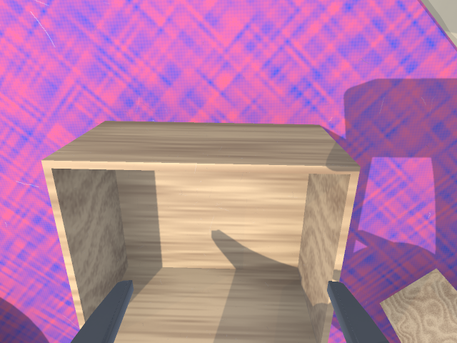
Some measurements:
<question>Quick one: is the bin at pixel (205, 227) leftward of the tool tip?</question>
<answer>Yes.</answer>
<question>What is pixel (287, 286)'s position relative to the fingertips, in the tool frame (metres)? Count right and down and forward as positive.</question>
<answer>[0.036, 0.053, 0.056]</answer>
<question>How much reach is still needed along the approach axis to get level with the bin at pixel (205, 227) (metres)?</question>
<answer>0.072</answer>
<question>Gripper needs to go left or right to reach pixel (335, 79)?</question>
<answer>right</answer>
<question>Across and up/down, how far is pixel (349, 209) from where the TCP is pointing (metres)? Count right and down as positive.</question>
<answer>[0.047, -0.028]</answer>
